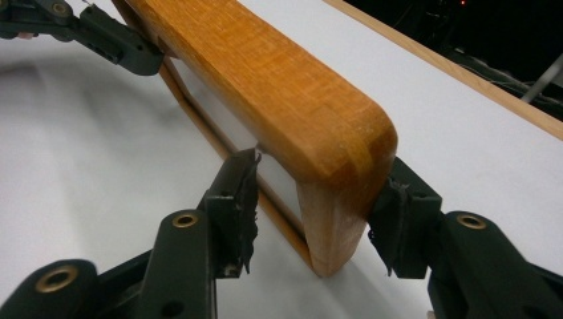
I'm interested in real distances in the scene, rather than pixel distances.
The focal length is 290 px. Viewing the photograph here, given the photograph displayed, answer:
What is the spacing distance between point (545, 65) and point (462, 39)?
0.37 meters

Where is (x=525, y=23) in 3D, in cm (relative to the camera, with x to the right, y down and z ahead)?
(110.4, -61.8, 129.2)

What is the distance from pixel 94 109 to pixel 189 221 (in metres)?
0.19

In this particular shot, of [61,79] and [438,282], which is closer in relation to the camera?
[438,282]

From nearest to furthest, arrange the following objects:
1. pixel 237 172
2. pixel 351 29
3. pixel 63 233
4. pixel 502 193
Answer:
pixel 237 172 < pixel 63 233 < pixel 502 193 < pixel 351 29

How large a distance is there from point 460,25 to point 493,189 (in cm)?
162.5

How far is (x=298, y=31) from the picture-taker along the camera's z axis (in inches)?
14.03

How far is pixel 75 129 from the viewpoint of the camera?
19.8 centimetres

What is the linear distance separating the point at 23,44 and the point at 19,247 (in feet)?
0.68

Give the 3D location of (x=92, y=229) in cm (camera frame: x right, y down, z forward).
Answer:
(-10.1, 3.7, 15.3)

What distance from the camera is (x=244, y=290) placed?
14.4cm

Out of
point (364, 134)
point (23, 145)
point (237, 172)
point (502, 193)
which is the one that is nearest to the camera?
point (364, 134)

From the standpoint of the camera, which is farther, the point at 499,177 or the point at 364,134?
the point at 499,177

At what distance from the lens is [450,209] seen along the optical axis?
19.8cm

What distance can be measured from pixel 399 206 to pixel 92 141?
0.20 metres

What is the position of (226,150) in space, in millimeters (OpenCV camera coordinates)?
(-37, -6, 196)

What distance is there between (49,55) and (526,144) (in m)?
0.43

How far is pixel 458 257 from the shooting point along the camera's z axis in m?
0.06

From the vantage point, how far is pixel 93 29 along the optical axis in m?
0.14

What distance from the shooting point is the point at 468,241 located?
62mm

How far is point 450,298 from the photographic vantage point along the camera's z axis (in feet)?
0.22

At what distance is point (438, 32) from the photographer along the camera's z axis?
1.51 metres

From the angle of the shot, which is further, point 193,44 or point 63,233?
point 63,233
